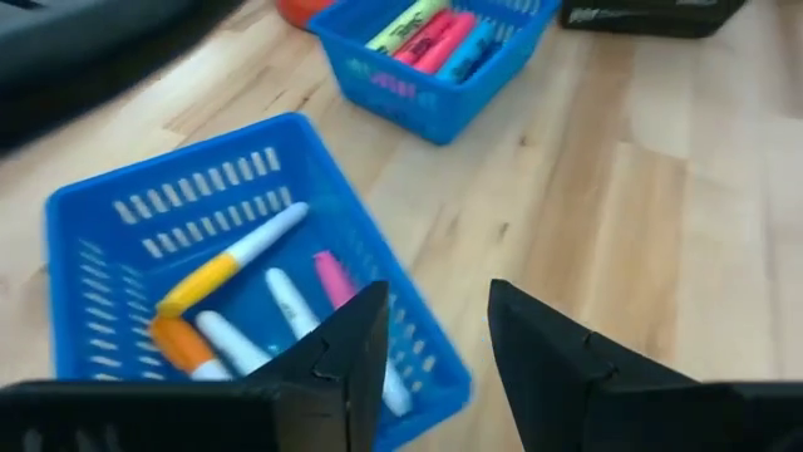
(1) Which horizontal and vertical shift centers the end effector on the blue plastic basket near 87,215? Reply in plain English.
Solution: Needs 14.5 cm left and 0.3 cm up to point at the blue plastic basket near 87,215.
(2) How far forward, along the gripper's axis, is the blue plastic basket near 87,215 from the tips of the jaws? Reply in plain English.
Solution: Still 6.5 cm.
